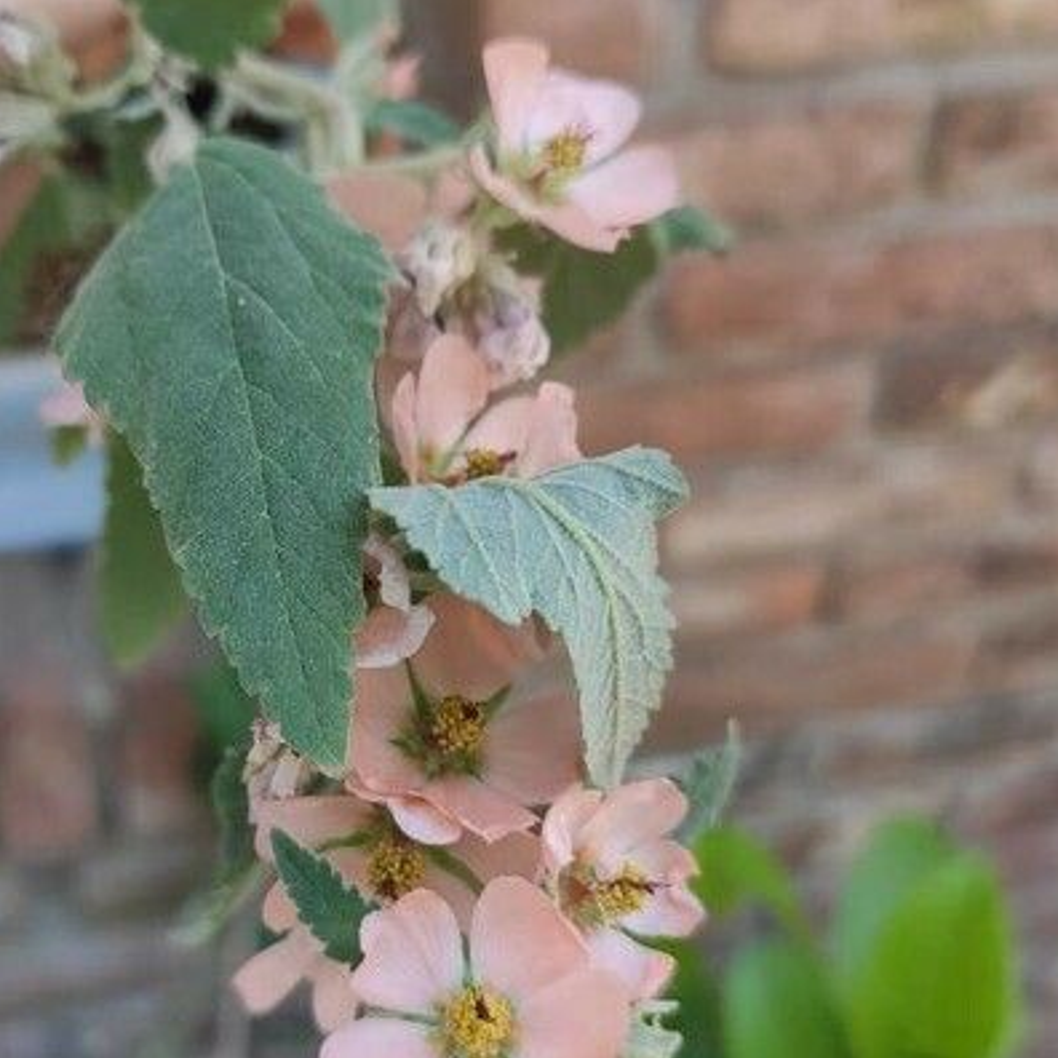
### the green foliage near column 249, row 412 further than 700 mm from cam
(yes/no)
no

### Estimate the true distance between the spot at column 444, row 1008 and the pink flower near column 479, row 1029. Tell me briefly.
Estimated: 5 mm.

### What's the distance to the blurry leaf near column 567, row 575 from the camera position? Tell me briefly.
Approximately 310 mm.

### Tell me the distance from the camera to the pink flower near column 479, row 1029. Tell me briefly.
313 mm.

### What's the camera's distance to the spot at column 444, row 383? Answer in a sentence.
The camera is 344 mm from the spot at column 444, row 383.

